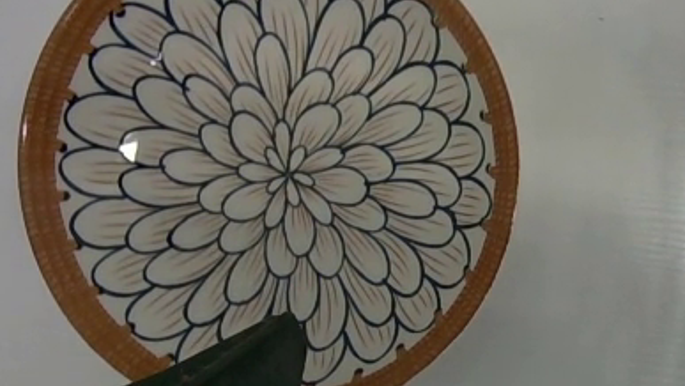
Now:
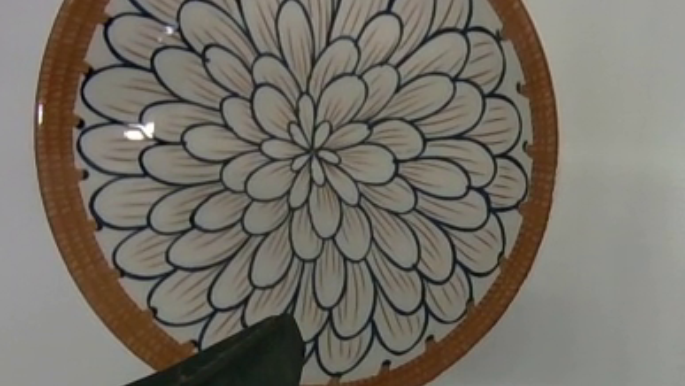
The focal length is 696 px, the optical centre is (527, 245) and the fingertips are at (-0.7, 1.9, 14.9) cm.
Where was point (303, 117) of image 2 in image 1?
[279, 142]
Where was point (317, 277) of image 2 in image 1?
[291, 292]
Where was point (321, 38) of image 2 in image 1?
[297, 69]
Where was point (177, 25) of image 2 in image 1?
[160, 56]
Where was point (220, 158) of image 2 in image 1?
[198, 181]
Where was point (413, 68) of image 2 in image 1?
[383, 97]
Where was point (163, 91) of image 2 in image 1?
[144, 117]
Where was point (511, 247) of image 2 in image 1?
[476, 260]
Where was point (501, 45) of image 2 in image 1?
[466, 77]
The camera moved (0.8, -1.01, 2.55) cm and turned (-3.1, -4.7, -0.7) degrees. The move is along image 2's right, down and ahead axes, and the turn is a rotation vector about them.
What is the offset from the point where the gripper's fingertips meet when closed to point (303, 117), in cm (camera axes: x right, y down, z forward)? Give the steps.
In image 1: (279, 142)
Lens distortion: small
Without the rotation = (279, 142) rotated by (3.1, 4.7, 0.7) degrees = (341, 104)
Parallax in x = 341 - 303 = 38 px
Pixels from centre = 341 - 527 = -186 px
Depth = (focal length · move right - pixels from centre · move ahead) / parallax = (696 · 0.8 - (-186) · 2.55) / 38 = (556.8 - (-474.3)) / 38 = 1031.1 / 38 = 27.1 cm
Right of the camera = (x - centre x) · depth / focal length = (303 - 527) · 27.1 / 696 = -8.7 cm
Down from the camera = (y - centre y) · depth / focal length = (117 - 245) · 27.1 / 696 = -5.0 cm
Offset = (right, down, depth) - fingertips = (-8.7, -5.0, 27.1) - (-0.7, 1.9, 14.9) = (-8.0, -6.9, 12.2) cm
Would closing now pinch that exact spot? no
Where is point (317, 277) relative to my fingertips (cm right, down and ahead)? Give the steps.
In image 1: (291, 292)
Lens distortion: small
Without the rotation = (291, 292) rotated by (3.1, 4.7, 0.7) degrees = (353, 251)
Parallax in x = 353 - 317 = 36 px
Pixels from centre = 353 - 527 = -174 px
Depth = (focal length · move right - pixels from centre · move ahead) / parallax = (696 · 0.8 - (-174) · 2.55) / 36 = (556.8 - (-443.7)) / 36 = 1000.5 / 36 = 27.8 cm
Right of the camera = (x - centre x) · depth / focal length = (317 - 527) · 27.8 / 696 = -8.4 cm
Down from the camera = (y - centre y) · depth / focal length = (277 - 245) · 27.8 / 696 = 1.3 cm
Offset = (right, down, depth) - fingertips = (-8.4, 1.3, 27.8) - (-0.7, 1.9, 14.9) = (-7.7, -0.6, 12.9) cm
Would closing now pinch that exact spot? no
